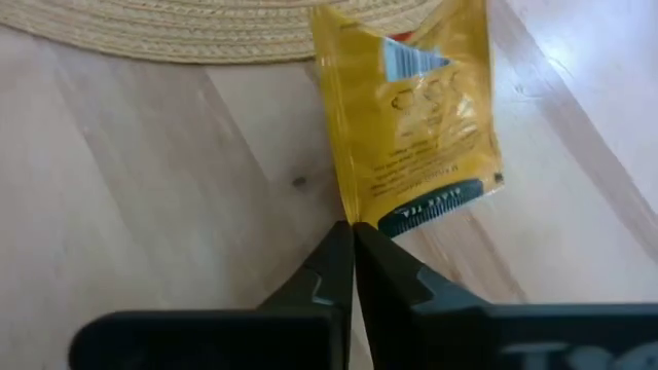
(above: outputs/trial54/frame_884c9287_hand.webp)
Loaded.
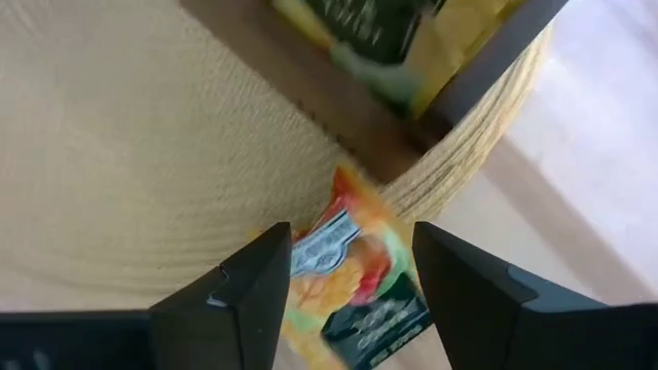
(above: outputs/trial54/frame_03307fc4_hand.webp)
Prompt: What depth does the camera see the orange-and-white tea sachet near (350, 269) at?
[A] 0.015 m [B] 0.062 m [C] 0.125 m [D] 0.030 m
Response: C

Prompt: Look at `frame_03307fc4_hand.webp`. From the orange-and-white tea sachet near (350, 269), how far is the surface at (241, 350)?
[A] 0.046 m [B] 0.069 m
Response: B

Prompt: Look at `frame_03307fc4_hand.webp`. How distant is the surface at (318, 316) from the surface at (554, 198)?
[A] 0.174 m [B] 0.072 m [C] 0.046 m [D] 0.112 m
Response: D

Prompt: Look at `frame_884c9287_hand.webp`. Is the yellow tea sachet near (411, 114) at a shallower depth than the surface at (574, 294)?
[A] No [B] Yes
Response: B

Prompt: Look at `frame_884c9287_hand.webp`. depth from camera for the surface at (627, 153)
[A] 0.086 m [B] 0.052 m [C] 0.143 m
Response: C

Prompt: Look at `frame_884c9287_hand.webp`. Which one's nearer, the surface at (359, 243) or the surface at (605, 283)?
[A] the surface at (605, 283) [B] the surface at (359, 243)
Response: B

